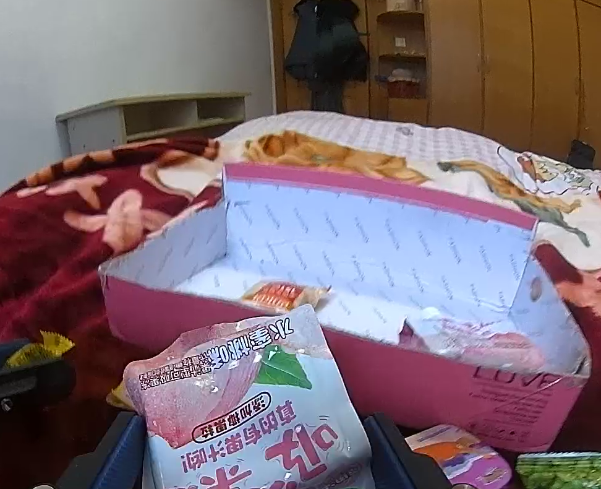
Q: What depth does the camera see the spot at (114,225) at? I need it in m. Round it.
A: The camera is 0.42 metres from the spot at (114,225).
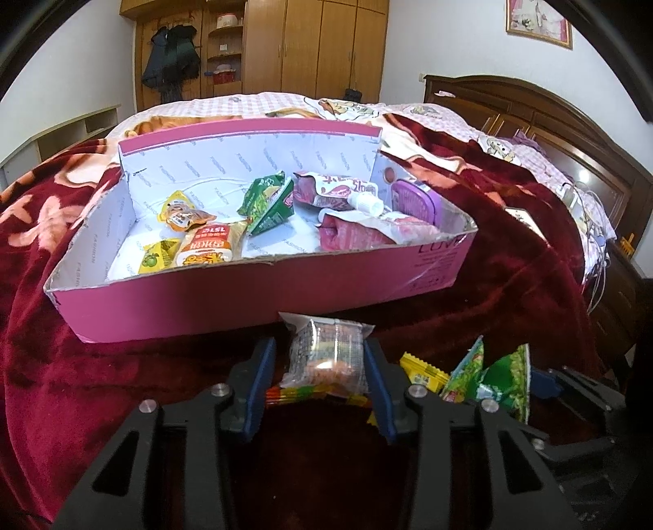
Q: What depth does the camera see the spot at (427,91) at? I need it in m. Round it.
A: The camera is 1.61 metres from the spot at (427,91).
